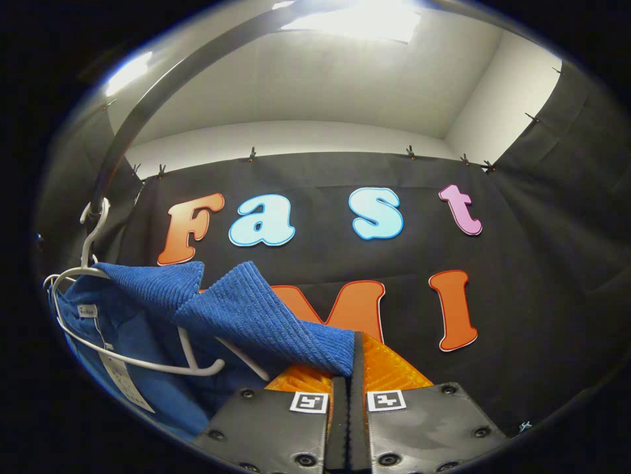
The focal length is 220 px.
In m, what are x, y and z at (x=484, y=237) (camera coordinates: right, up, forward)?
(0.683, 0.000, 0.659)

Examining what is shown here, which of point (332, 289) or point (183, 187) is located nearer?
point (332, 289)

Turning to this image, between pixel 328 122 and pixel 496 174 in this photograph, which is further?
pixel 328 122

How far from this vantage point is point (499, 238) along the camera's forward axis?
0.658 m

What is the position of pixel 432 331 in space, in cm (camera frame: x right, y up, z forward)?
(31.8, -30.3, 46.9)

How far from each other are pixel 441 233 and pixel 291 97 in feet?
6.091

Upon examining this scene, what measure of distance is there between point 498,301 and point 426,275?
1.061ft

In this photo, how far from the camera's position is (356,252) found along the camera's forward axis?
0.627 meters

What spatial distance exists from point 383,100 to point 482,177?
1322 mm

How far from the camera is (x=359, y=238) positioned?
658 millimetres

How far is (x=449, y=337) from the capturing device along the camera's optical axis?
449 millimetres

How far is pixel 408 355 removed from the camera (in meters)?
0.436

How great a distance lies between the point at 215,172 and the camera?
2.910 feet

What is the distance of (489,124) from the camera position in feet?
3.979

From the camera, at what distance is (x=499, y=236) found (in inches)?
26.14

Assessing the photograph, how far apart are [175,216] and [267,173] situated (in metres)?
0.450

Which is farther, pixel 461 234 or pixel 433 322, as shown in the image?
pixel 461 234
